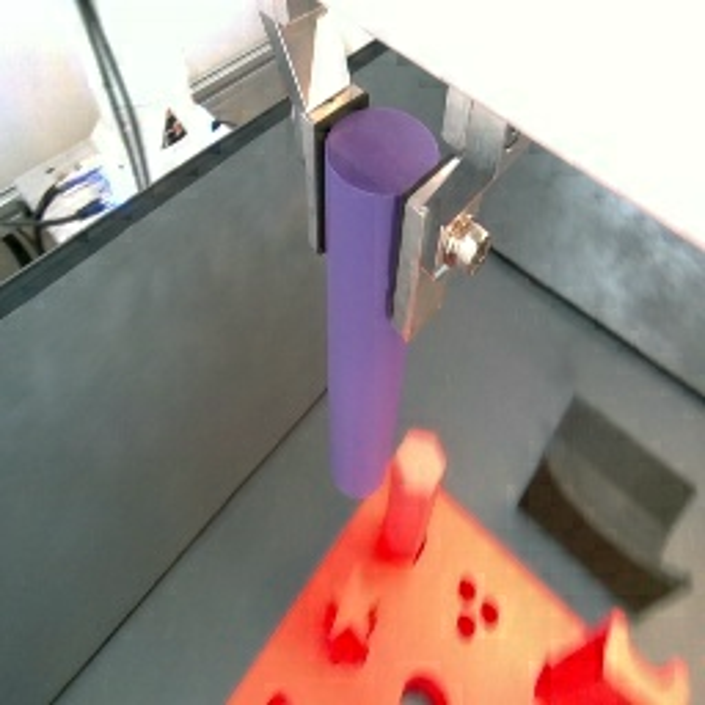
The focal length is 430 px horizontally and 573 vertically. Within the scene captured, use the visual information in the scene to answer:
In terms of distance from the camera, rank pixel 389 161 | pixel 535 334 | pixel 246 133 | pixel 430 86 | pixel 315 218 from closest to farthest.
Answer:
pixel 389 161 < pixel 315 218 < pixel 246 133 < pixel 535 334 < pixel 430 86

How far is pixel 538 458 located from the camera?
0.449 meters

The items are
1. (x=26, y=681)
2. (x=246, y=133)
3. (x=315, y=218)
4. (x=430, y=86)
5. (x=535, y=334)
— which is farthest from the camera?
(x=430, y=86)

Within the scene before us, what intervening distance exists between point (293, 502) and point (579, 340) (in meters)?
0.373

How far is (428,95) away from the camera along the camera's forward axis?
0.562m

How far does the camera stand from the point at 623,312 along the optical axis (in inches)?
20.13

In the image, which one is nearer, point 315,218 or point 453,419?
point 315,218

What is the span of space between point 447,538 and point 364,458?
0.581 feet

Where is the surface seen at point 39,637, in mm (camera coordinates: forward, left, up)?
(340, 242, -168)

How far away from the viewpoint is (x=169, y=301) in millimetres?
391

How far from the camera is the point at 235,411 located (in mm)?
426

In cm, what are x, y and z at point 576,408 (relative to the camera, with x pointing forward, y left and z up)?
(44.2, -24.0, -4.1)

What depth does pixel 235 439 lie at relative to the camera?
1.400ft

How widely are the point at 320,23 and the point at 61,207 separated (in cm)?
60.6

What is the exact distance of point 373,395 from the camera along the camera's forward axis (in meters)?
0.183

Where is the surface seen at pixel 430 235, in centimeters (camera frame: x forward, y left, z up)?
(11.7, -2.4, 2.5)

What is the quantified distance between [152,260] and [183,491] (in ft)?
0.528

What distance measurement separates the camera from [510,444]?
0.457m

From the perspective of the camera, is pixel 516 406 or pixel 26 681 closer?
pixel 26 681

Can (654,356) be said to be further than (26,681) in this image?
Yes

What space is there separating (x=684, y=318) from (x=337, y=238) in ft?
1.703

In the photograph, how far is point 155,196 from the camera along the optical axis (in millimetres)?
425

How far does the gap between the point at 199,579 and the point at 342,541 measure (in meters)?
0.141
